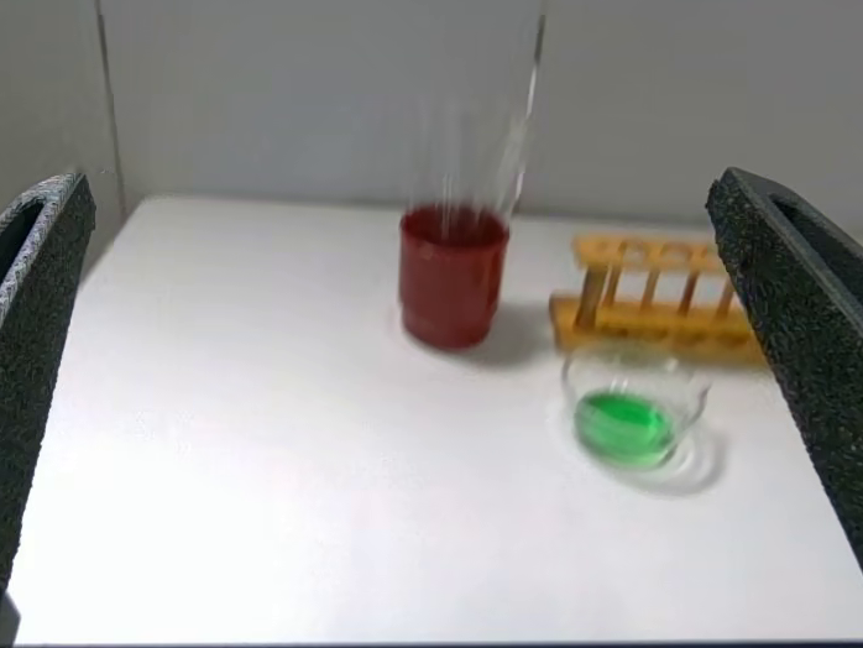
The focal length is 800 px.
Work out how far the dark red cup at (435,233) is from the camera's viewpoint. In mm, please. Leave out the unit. 613
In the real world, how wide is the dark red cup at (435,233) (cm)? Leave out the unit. 7.4
